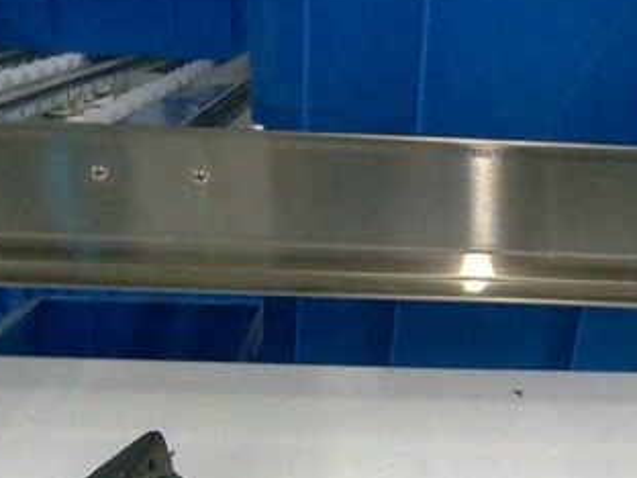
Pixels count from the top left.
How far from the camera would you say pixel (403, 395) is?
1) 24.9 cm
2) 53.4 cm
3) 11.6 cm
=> 2
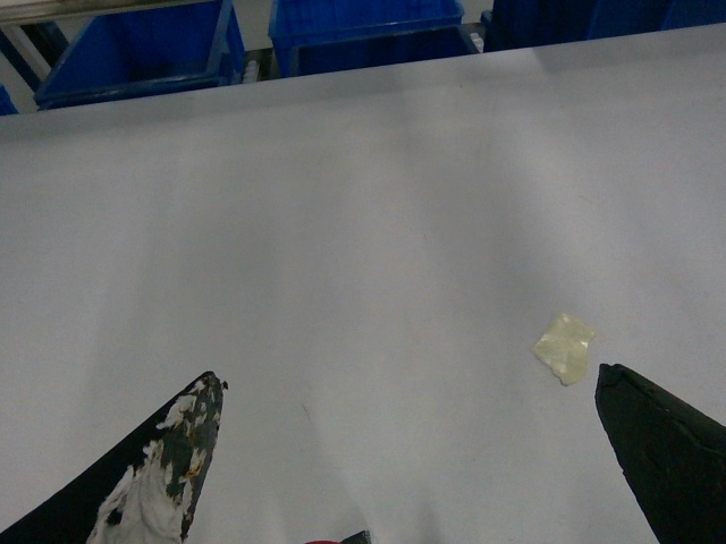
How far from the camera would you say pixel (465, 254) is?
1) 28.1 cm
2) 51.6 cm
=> 1
